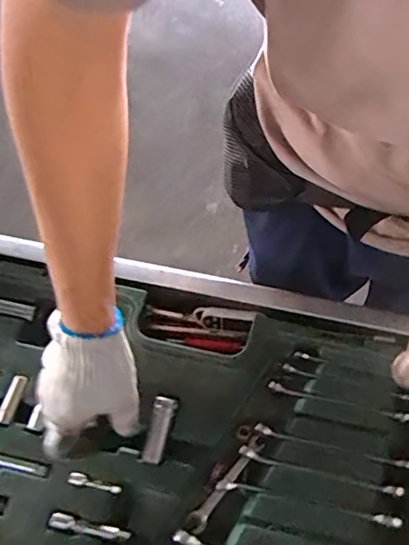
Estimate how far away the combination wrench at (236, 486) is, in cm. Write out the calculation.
Edges: (217, 485), (402, 525)
Actual size parallel to the image plane ≈ 20.6 cm
Apparent size = √((402 - 217)² + (525 - 485)²) = 189 px
Focal length ≈ 530 px
Distance from the camera = focal length · actual size / apparent size = 530 · 20.6 / 189 = 57.8 cm
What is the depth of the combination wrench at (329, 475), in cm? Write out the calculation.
Edges: (239, 451), (404, 493)
Actual size parallel to the image plane ≈ 18.7 cm
Apparent size = √((404 - 239)² + (493 - 451)²) = 170 px
Distance from the camera = focal length · actual size / apparent size = 530 · 18.7 / 170 = 58.3 cm
